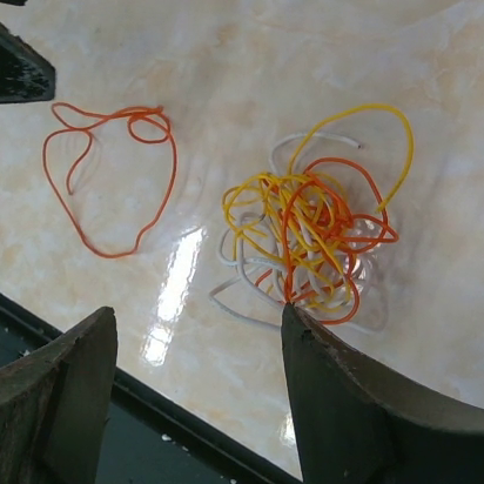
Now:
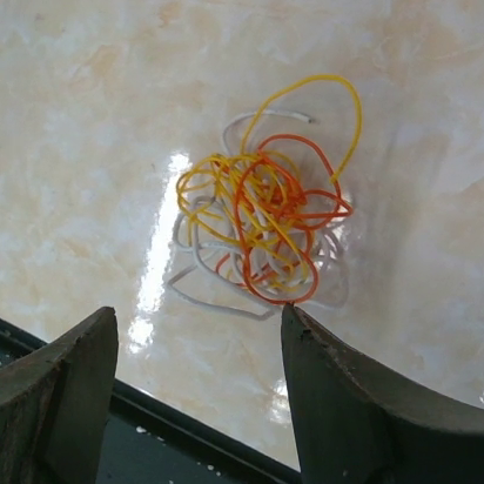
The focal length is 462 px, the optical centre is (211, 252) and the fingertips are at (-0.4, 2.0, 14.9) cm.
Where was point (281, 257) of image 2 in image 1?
[322, 277]
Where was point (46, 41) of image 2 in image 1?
[104, 53]
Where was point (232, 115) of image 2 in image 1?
[282, 136]
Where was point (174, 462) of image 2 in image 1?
[197, 473]
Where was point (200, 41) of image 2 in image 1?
[255, 62]
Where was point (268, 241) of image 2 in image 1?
[312, 261]
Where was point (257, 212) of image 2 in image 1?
[304, 231]
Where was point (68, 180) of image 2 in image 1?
[115, 187]
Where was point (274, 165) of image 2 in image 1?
[324, 187]
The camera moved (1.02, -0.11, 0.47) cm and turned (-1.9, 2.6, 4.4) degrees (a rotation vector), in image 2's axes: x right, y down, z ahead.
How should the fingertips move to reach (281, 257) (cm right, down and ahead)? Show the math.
Match in image 1: (322, 277)
Lens distortion: small
Without the rotation = (322, 277) rotated by (1.9, -2.6, -4.4) degrees = (301, 254)
Disparity in x = 301 − 281 = 20 px
Pixels from centre = 301 − 211 = 90 px
Depth = (focal length × move right − pixels from centre × move ahead) ÷ disparity = (462 × 1.02 − 90 × 0.47) ÷ 20 = (471.24 − 42.3) ÷ 20 = 428.94 ÷ 20 = 21.4 cm
Right of the camera = (x − centre x) × depth ÷ focal length = (281 − 211) × 21.4 ÷ 462 = 3.2 cm
Down from the camera = (y − centre y) × depth ÷ focal length = (257 − 252) × 21.4 ÷ 462 = 0.2 cm
From the fingertips = (right, down, depth) − fingertips = (3.2, 0.2, 21.4) − (-0.4, 2.0, 14.9) = (3.6, -1.8, 6.5) cm
Between the fingers? no
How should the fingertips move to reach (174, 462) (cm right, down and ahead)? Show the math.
Match in image 1: (197, 473)
Lens distortion: small
Without the rotation = (197, 473) rotated by (1.9, -2.6, -4.4) degrees = (193, 456)
Disparity in x = 193 − 174 = 19 px
Pixels from centre = 193 − 211 = -18 px
Depth = (focal length × move right − pixels from centre × move ahead) ÷ disparity = (462 × 1.02 − (-18) × 0.47) ÷ 19 = (471.24 − (-8.46)) ÷ 19 = 479.7 ÷ 19 = 25.2 cm
Right of the camera = (x − centre x) × depth ÷ focal length = (174 − 211) × 25.2 ÷ 462 = -2.0 cm
Down from the camera = (y − centre y) × depth ÷ focal length = (462 − 252) × 25.2 ÷ 462 = 11.5 cm
From the fingertips = (right, down, depth) − fingertips = (-2.0, 11.5, 25.2) − (-0.4, 2.0, 14.9) = (-1.6, 9.5, 10.3) cm
Between the fingers? no
